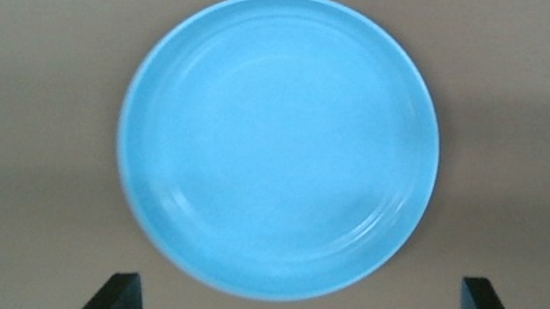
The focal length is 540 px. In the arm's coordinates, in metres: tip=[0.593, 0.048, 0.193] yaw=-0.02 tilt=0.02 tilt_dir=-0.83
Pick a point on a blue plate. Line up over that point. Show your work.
Blue plate: pixel (279, 146)
Where the gripper would land: (318, 145)
Error right in the picture ≈ -0.025 m
Error up in the picture ≈ 0.000 m
Picture right, in the arm's axes = (cos(yaw), sin(yaw)) = (cos(-0.02), sin(-0.02)) = (1.000, -0.020)
Picture up, in the arm's axes = (-sin(yaw), cos(yaw)) = (0.020, 1.000)
Move = error right × picture right + error up × picture up = -0.025 × (1.000, -0.020) + 0.000 × (0.020, 1.000) = (-0.025, 0.001) m
Target = tip + move = (0.593, 0.048) + (-0.025, 0.001) = (0.568, 0.049) m
Length of the move = √((-0.025)² + 0.001²) = 0.025 m
Lined up to begin with (within 0.02 m)? 0.025 ≥ 0.02, so no
